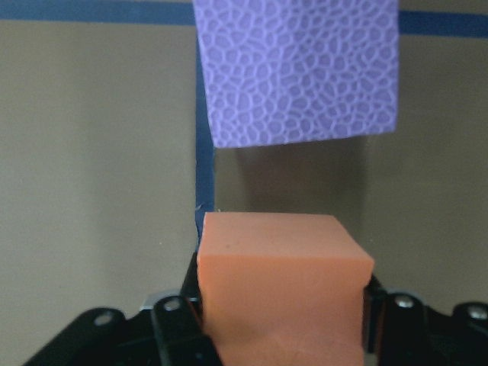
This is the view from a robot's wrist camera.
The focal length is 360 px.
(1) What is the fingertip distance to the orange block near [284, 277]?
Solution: The orange block near [284, 277] is 0.036 metres away.
